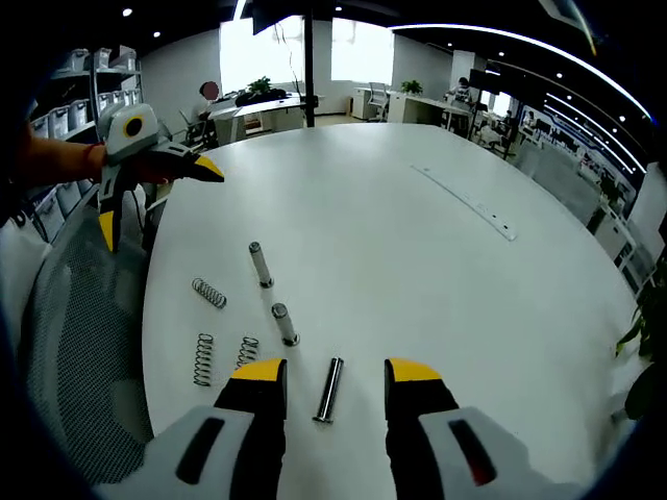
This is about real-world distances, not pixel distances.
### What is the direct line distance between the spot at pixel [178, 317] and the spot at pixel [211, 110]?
2711 mm.

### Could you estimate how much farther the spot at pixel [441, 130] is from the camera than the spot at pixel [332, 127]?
149 mm.

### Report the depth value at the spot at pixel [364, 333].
201 mm.

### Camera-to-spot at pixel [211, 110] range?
1805 mm.

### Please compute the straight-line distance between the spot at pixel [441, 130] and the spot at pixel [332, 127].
568 mm.

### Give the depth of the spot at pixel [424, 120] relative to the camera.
3168 mm.

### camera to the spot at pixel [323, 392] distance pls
159 mm.

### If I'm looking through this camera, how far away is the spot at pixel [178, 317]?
199 mm.

